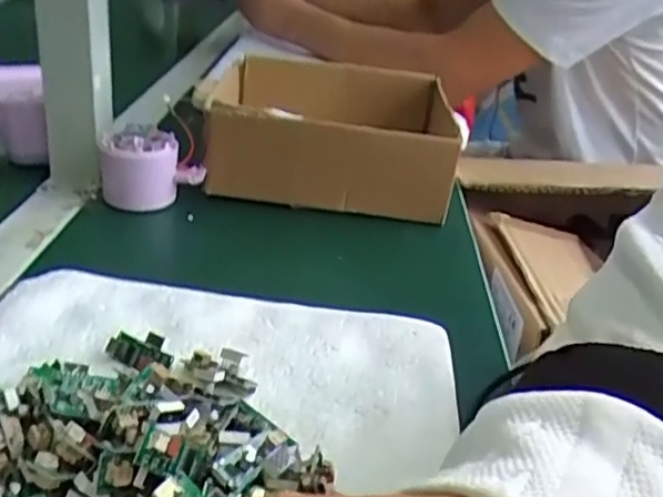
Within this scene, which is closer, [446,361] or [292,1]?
[446,361]

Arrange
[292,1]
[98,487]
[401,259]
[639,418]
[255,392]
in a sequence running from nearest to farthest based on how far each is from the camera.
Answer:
1. [639,418]
2. [98,487]
3. [255,392]
4. [401,259]
5. [292,1]

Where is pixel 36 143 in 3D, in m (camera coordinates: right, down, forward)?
(-0.235, -0.083, 0.563)

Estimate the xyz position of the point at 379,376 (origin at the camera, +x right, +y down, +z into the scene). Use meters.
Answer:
(0.025, 0.066, 0.366)

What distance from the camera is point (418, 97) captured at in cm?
69.0

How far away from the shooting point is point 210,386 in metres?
0.327

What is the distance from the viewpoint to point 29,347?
36.0 centimetres

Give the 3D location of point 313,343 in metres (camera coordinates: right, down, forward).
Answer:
(-0.010, 0.052, 0.385)

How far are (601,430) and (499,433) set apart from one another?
2.6cm

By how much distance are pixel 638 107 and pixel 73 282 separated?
69.4cm

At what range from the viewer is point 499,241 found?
583mm

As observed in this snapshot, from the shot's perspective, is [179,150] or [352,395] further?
[179,150]

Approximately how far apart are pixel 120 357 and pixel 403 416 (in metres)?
0.143

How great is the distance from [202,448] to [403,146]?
29.8 cm

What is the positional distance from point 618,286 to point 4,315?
0.307 meters

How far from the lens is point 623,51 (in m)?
0.731

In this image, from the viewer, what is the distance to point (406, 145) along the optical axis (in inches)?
20.26

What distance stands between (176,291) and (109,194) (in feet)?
0.500

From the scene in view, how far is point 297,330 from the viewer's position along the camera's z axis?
1.300ft

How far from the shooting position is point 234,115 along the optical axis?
20.56 inches

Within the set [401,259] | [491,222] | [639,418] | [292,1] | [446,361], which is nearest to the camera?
[639,418]

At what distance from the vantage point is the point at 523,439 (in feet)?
0.592

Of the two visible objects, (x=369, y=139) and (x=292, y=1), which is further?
(x=292, y=1)
